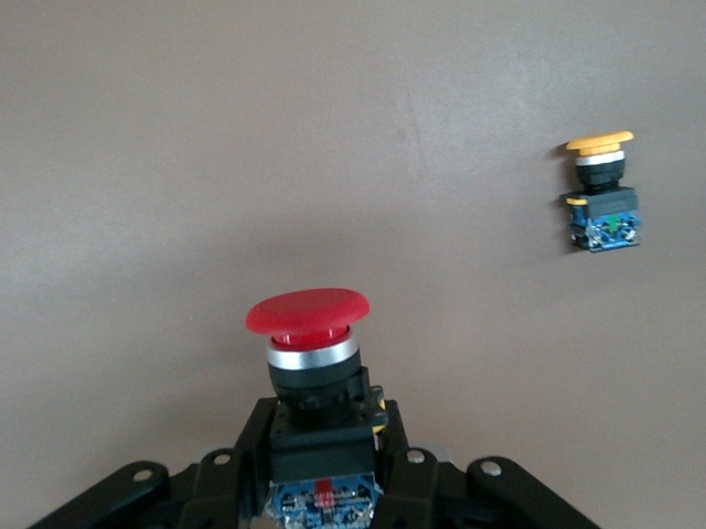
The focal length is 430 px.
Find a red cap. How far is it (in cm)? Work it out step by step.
Position in the image: (308, 311)
Edges: (246, 324), (365, 315)
Size in the image = sqrt((365 - 246)^2 + (324 - 315)^2) = 119 px
Actual size: about 3.7 cm
Distance = focal length * actual size / size in the image = 430 * 3.7 / 119 = 13.4 cm
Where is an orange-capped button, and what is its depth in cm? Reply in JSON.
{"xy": [601, 193], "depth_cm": 28.2}
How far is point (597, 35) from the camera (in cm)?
28.6
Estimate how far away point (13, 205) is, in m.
0.32
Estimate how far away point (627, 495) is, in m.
0.35
